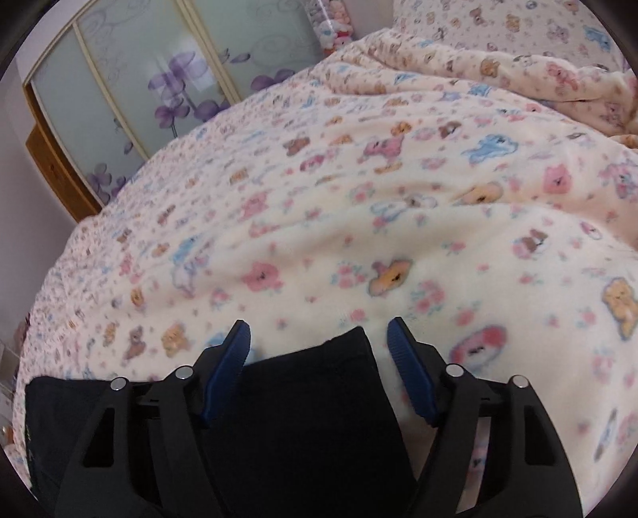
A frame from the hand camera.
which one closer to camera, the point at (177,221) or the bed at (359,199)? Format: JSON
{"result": "bed at (359,199)"}
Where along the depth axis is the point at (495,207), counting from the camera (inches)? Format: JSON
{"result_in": 4.4}
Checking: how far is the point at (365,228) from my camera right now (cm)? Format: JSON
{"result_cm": 14.1}
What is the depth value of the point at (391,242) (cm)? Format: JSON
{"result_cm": 13.3}
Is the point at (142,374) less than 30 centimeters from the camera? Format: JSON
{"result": true}
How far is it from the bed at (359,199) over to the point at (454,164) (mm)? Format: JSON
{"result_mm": 74}
